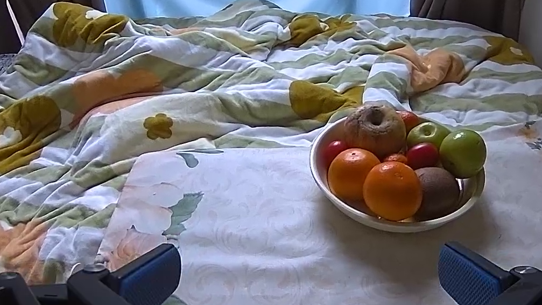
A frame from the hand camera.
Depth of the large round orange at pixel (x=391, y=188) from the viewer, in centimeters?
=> 36.7 centimeters.
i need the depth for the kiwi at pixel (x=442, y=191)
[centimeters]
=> 39.7 centimeters.
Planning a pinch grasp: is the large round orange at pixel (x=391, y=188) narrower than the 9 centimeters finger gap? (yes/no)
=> Yes.
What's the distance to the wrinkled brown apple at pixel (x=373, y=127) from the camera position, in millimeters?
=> 447 millimeters.
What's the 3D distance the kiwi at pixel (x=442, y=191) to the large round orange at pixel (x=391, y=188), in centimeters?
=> 6.8 centimeters.
